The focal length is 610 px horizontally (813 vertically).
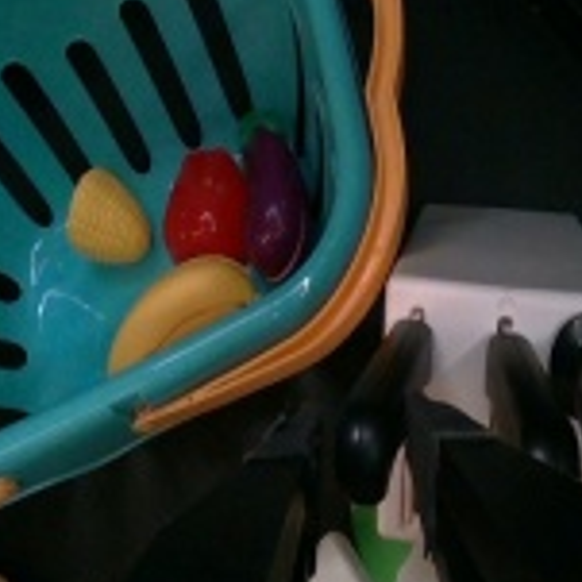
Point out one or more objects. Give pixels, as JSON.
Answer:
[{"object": "white block", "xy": [518, 275]}]

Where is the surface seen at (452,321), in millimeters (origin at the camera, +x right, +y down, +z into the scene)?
(45, 6, 165)

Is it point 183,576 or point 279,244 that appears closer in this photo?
point 183,576

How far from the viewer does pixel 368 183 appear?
17.9cm

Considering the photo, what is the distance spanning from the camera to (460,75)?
0.32 meters

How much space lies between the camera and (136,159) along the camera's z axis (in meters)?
0.33

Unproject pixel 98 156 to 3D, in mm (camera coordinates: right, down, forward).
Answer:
(-98, -51, 321)

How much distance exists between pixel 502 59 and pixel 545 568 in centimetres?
28.1

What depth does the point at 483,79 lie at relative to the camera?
317mm

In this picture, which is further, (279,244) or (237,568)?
(279,244)

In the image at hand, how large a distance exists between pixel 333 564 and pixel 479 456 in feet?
0.56

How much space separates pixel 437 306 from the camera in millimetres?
166

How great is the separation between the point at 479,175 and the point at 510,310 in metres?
0.16

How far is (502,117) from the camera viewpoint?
1.010 feet

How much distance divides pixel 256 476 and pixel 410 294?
80 millimetres

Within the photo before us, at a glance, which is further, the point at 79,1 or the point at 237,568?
the point at 79,1

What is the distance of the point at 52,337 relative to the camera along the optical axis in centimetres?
33.4

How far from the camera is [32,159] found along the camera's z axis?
317 mm
